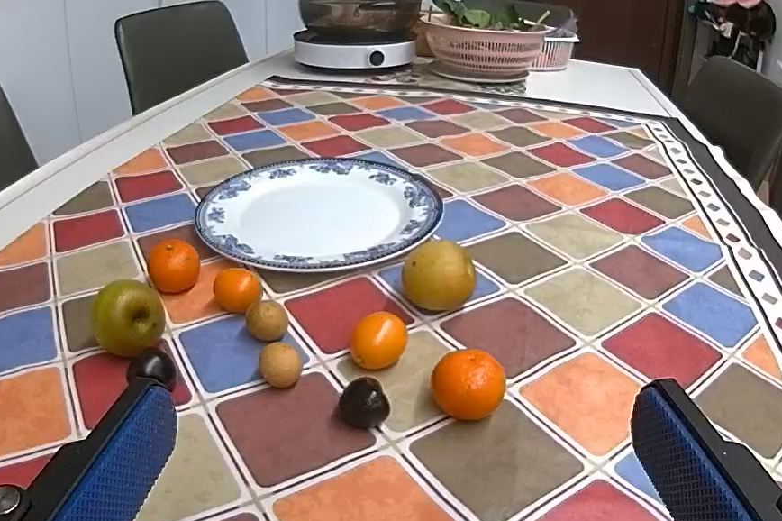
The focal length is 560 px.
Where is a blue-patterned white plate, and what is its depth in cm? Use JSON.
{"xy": [317, 212], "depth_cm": 49.8}
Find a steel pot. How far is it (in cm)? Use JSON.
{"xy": [332, 13], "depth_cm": 98.8}
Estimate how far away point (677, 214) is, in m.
0.53
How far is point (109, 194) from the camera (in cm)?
52.4
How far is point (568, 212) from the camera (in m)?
0.52
